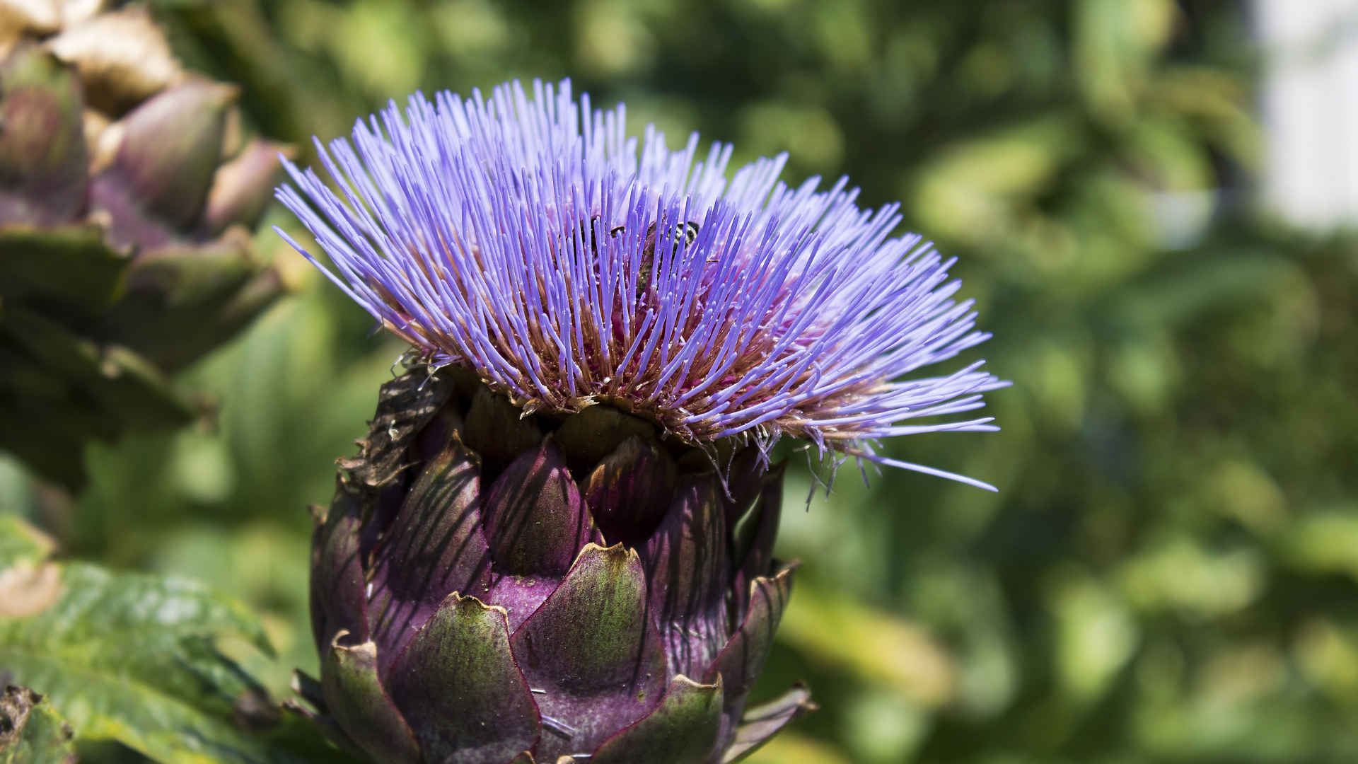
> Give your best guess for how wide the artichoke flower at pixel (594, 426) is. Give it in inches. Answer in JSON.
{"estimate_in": 4.8}
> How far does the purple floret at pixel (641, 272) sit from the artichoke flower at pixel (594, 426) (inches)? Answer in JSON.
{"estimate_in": 1.2}
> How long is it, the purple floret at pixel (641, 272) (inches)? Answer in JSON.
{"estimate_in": 5.0}
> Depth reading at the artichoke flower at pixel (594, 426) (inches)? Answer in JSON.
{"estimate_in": 11.5}
